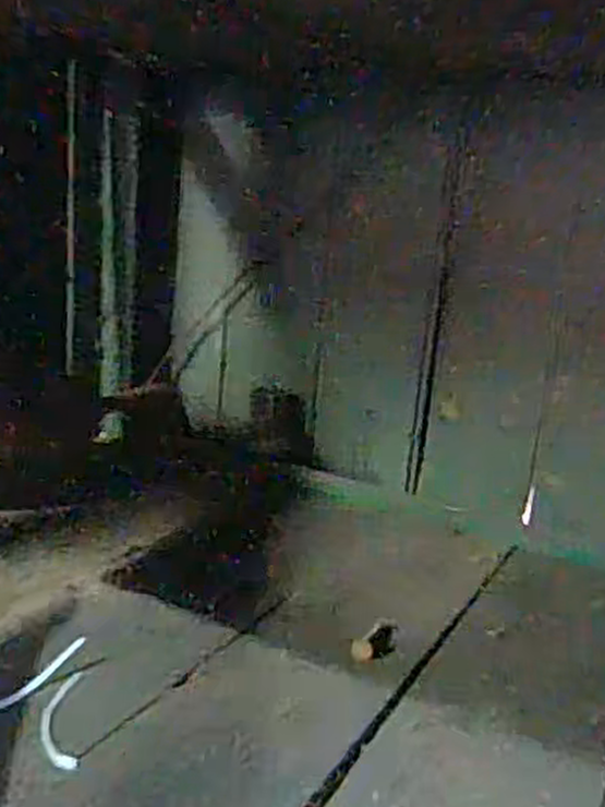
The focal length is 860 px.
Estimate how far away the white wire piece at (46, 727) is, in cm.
36.0
